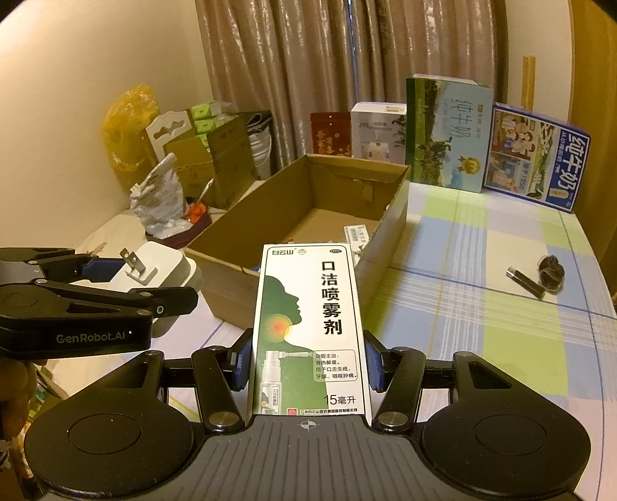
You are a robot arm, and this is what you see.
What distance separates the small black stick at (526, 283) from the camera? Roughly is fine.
0.38 m.
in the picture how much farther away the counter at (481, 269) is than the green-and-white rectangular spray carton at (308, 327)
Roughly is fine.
0.31 m.
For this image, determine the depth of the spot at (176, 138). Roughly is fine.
1.20 m.
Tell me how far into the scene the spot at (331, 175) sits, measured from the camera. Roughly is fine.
0.55 m.
